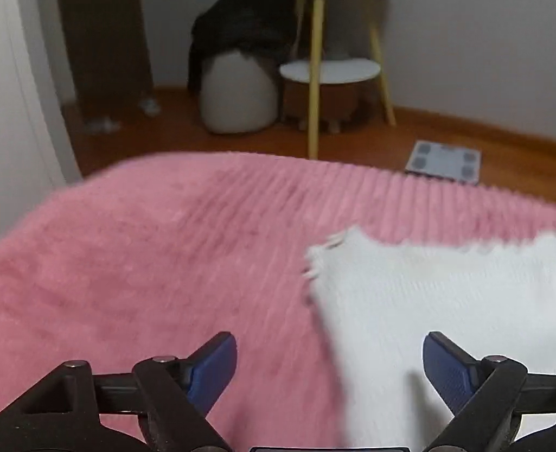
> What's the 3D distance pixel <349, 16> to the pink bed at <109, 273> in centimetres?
154.8
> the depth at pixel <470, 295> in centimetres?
22.9
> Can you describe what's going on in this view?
A gripper with two dark fingers is over a pink, ribbed cover, with a white cloth with a ruffled-looking edge lying on the right. Behind it is a reddish-brown floor with a pale rounded container with something dark on top, a stand with yellowish legs and a white round shelf, and a flat grey square object. Plain grey walls close off the back of the room.
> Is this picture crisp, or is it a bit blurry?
It's rather blurry, with soft edges across most of the scene.
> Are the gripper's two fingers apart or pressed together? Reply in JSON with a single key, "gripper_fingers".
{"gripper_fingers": "apart"}
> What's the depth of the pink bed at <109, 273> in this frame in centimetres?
31.0
